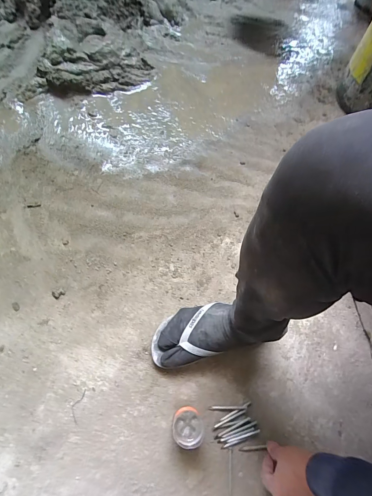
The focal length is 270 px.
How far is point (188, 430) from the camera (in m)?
0.460
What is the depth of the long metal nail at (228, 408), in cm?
52.9
